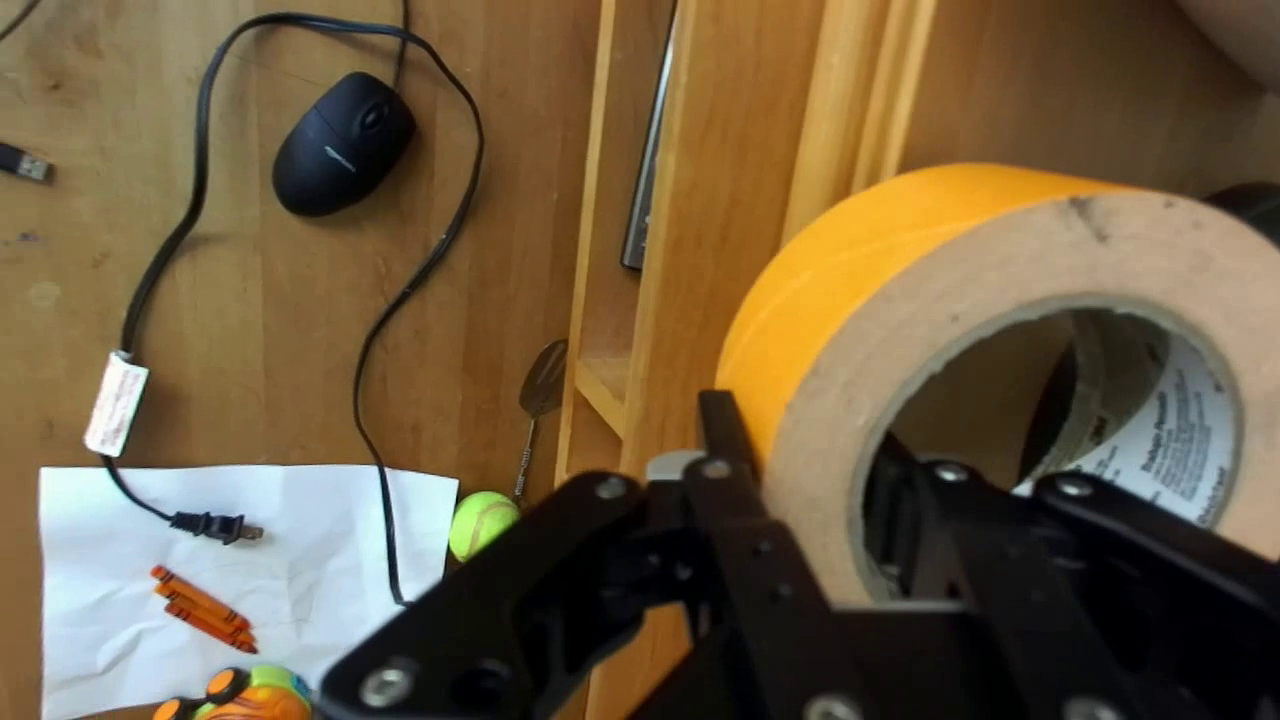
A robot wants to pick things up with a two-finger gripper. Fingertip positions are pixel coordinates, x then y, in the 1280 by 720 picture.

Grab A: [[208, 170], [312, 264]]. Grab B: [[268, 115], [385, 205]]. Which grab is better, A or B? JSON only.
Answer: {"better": "B", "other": "misses"}

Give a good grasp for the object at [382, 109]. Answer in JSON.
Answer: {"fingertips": [[287, 103], [391, 189]]}

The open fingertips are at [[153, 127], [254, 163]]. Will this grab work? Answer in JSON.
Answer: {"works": true}

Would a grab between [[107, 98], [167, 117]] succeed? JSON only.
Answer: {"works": false, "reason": "misses"}

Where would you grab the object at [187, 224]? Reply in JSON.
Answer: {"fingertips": [[177, 135], [232, 150]]}

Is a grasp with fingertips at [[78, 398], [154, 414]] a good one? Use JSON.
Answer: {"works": true}

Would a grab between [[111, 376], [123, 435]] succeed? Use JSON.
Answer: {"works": false, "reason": "too_narrow"}

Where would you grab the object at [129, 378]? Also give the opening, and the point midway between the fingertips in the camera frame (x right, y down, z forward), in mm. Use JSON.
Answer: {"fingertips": [[81, 389], [158, 404]], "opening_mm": 44, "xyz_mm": [-352, 23, 492]}

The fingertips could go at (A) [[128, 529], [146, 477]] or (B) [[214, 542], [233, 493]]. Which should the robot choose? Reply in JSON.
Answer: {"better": "B", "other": "slips"}

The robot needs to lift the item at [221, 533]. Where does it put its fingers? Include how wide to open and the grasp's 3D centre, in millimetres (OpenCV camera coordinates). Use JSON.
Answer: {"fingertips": [[203, 540], [221, 490]], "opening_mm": 42, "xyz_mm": [-321, 113, 544]}

